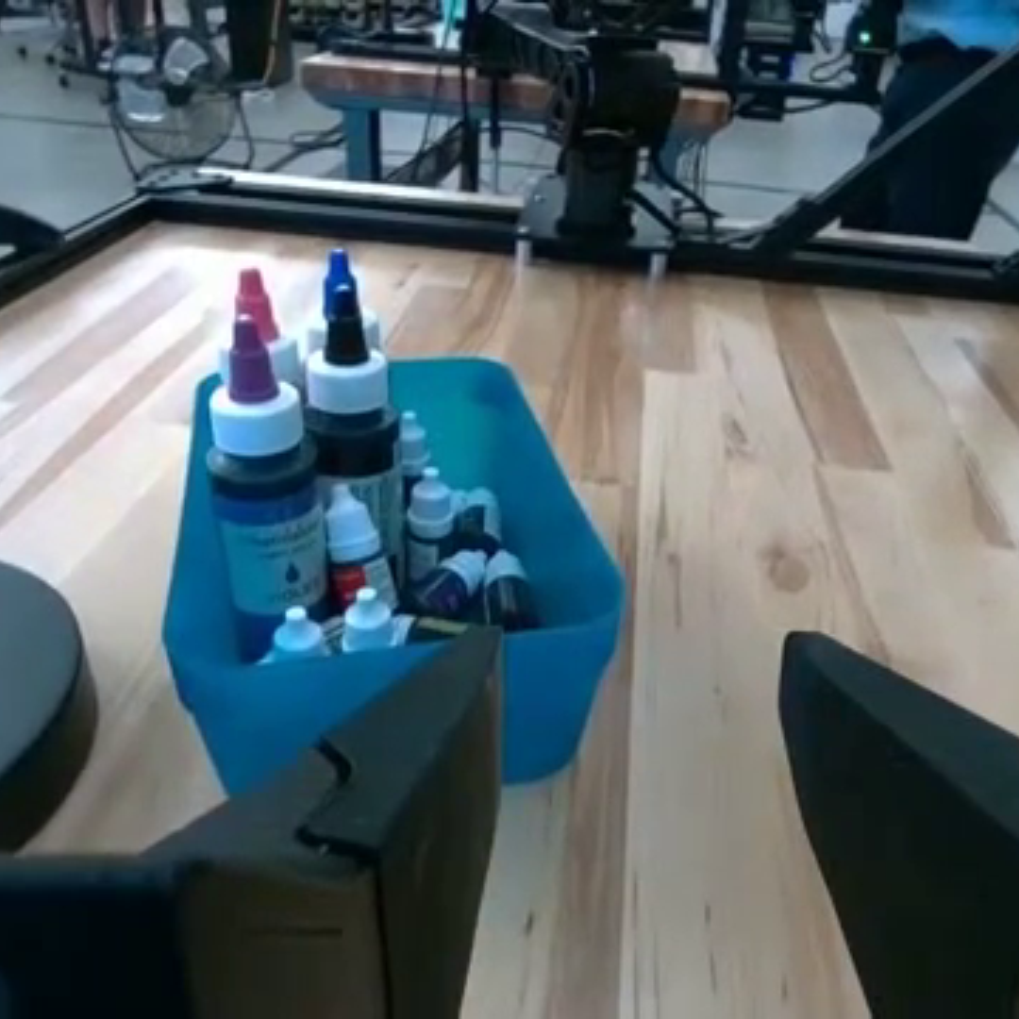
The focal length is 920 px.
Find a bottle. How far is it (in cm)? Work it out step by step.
Location: (264, 457)
Edges: (214, 495), (314, 477)
Apparent size = √((314 - 214)² + (495 - 477)²) = 102 px
Actual size ≈ 3.0 cm
Depth = focal length × actual size / apparent size = 920 × 3.0 / 102 = 27.1 cm
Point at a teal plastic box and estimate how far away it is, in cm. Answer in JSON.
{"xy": [264, 709], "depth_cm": 23.5}
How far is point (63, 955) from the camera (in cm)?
3.4
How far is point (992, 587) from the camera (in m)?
0.40
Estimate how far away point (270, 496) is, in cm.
27.9
